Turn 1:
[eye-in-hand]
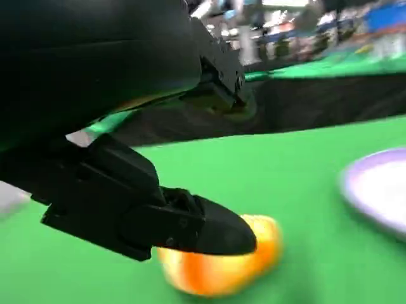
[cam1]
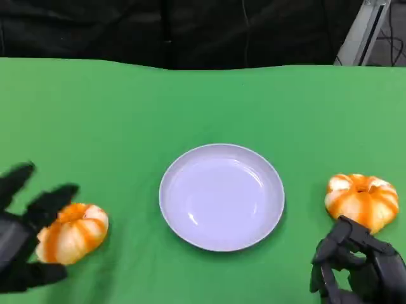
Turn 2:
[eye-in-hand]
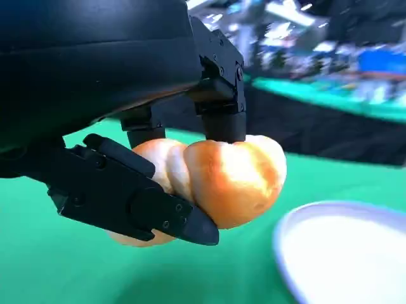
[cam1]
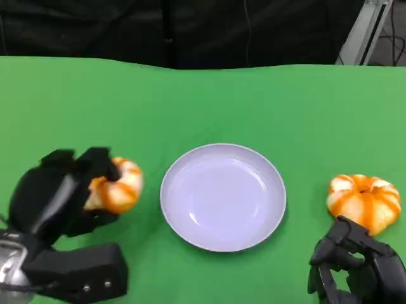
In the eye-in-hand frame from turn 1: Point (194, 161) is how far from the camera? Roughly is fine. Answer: roughly 20in
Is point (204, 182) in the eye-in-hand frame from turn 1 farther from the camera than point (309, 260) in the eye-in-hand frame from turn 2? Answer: yes
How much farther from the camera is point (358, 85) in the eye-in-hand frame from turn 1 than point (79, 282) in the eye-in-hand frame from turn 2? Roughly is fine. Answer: 28in
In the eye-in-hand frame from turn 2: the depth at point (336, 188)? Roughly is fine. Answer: roughly 15in
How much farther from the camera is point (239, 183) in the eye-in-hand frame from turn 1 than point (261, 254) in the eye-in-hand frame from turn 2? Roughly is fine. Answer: 6in
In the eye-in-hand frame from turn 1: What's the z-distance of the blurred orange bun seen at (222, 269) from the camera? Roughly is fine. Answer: roughly 7in
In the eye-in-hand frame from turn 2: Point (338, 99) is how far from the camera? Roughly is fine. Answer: roughly 36in
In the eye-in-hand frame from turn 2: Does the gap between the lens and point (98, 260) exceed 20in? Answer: no
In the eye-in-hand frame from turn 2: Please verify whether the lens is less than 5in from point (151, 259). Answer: no
